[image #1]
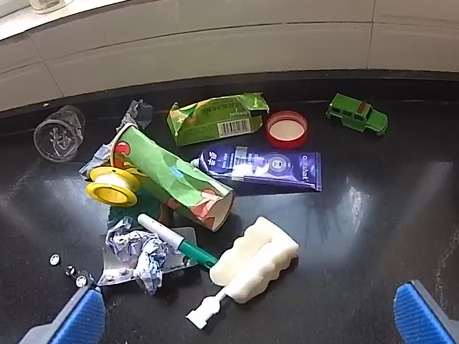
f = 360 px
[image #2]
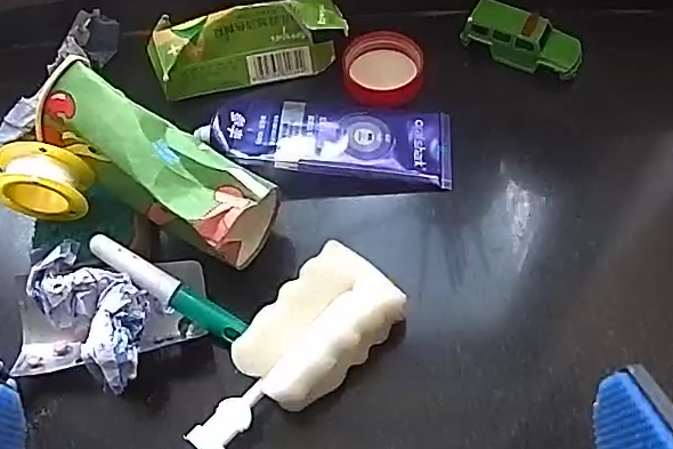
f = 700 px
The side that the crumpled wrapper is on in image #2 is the left.
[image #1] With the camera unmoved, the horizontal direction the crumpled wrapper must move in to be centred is right.
